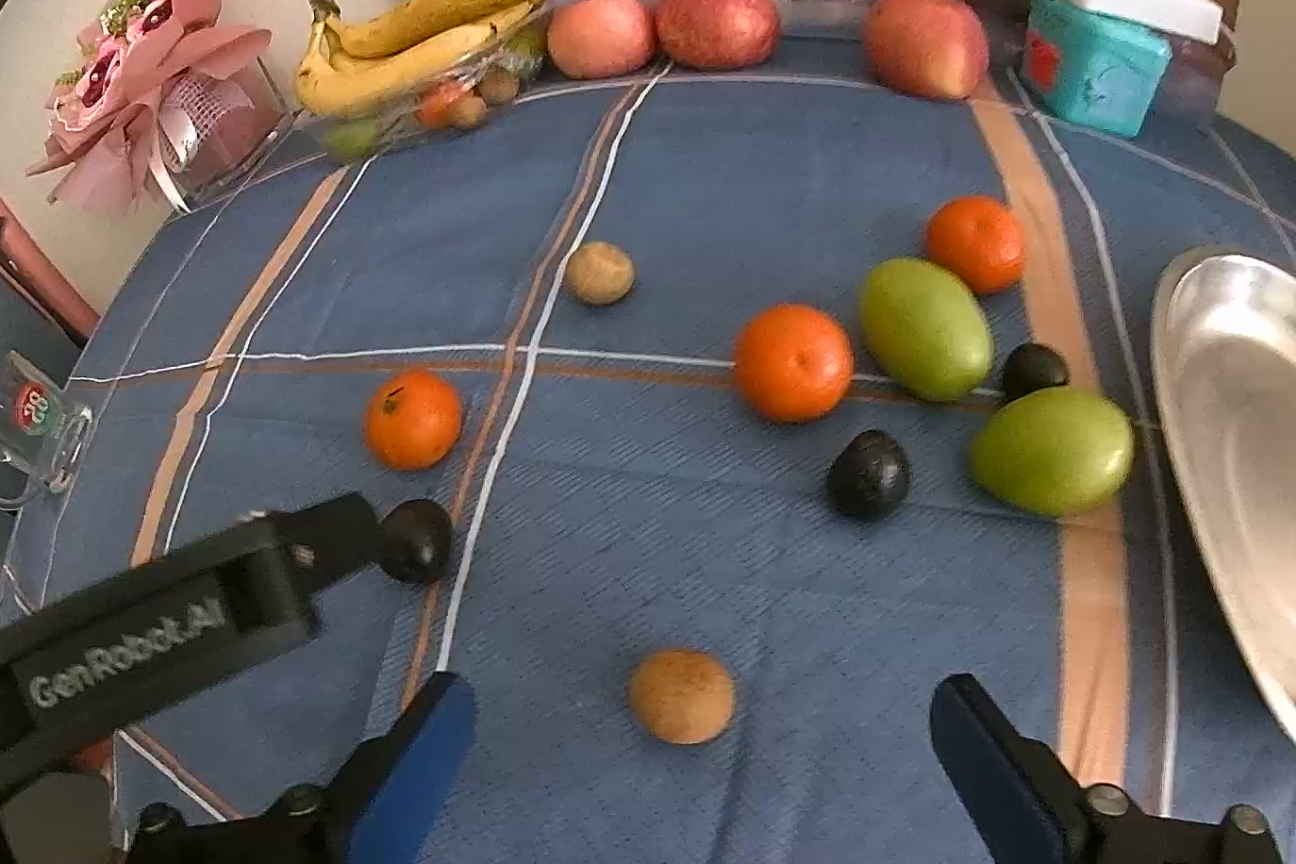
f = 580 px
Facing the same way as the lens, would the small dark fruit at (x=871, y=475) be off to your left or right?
right

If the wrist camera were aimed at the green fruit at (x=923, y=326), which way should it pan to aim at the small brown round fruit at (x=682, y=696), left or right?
left

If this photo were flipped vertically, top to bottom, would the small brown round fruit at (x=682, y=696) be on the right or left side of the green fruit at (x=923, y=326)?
left

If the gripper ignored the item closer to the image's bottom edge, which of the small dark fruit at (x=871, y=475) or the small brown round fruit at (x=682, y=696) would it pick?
the small dark fruit

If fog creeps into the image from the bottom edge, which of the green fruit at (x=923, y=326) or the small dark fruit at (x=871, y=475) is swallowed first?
the small dark fruit

